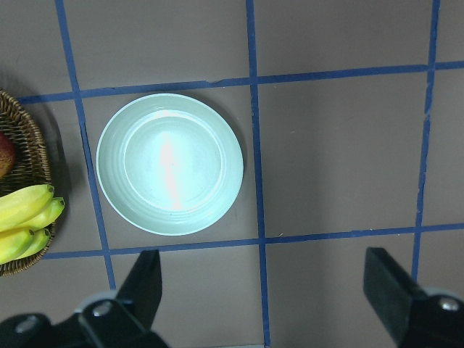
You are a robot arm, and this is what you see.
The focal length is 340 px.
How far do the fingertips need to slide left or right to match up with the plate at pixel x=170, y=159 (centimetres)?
left 11.3
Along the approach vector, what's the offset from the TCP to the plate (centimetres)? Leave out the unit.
31.7
